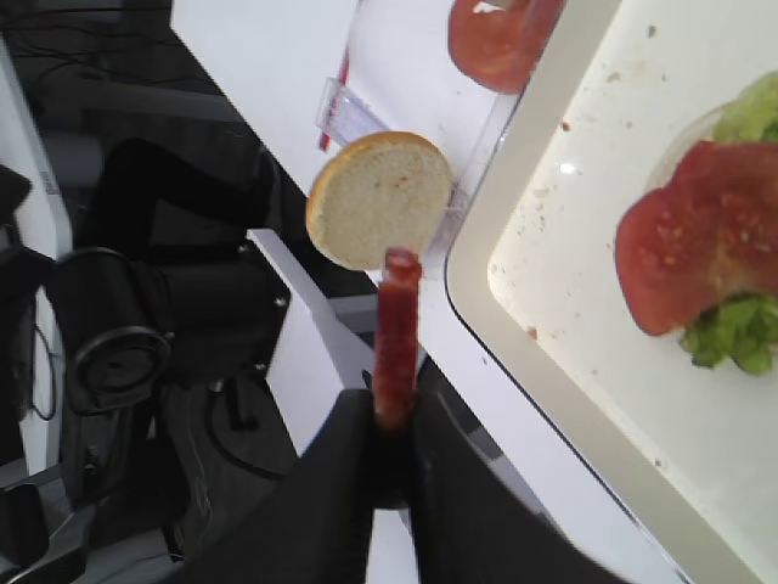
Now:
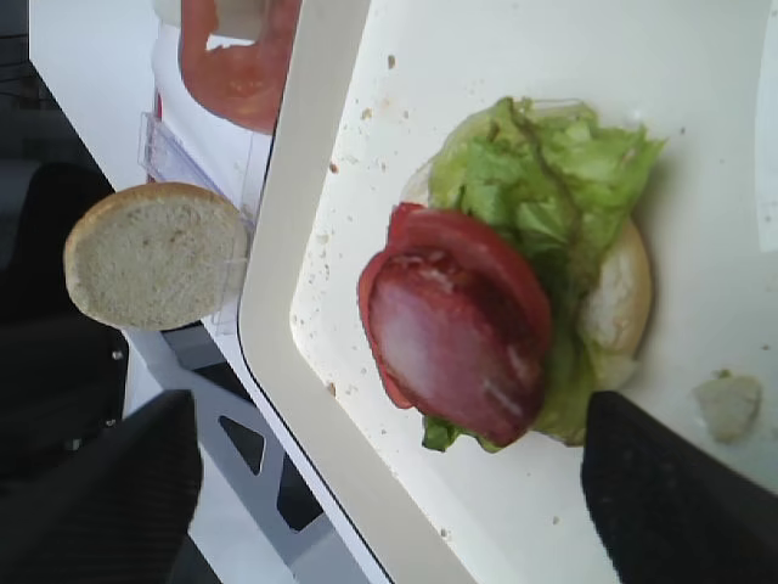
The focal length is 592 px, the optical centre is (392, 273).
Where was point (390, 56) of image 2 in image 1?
[651, 26]
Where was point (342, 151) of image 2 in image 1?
[578, 111]
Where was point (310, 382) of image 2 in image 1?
[509, 323]
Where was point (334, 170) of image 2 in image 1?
[566, 129]
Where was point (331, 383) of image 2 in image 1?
[533, 328]
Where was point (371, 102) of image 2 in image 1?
[621, 67]
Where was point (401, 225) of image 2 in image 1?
[709, 158]
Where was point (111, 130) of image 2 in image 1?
[281, 99]
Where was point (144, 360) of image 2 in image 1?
[307, 308]
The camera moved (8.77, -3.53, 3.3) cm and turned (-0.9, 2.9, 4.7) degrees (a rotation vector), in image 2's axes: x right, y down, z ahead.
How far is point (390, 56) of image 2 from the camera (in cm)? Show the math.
Match in image 1: (651, 26)
Lens distortion: small
Without the rotation = (651, 26) rotated by (0.9, -2.9, -4.7) degrees = (597, 1)
Parallax in x = 597 − 390 = 207 px
Pixels from centre = 597 − 392 = 205 px
Depth = (focal length × move right − pixels from centre × move ahead) ÷ parallax = (592 × 8.77 − 205 × 3.3) ÷ 207 = (5191.84 − 676.5) ÷ 207 = 4515.34 ÷ 207 = 21.8 cm
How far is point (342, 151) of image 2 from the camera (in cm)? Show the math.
Match in image 1: (578, 111)
Lens distortion: small
Without the rotation = (578, 111) rotated by (0.9, -2.9, -4.7) degrees = (532, 90)
Parallax in x = 532 − 342 = 190 px
Pixels from centre = 532 − 392 = 140 px
Depth = (focal length × move right − pixels from centre × move ahead) ÷ parallax = (592 × 8.77 − 140 × 3.3) ÷ 190 = (5191.84 − 462) ÷ 190 = 4729.84 ÷ 190 = 24.9 cm
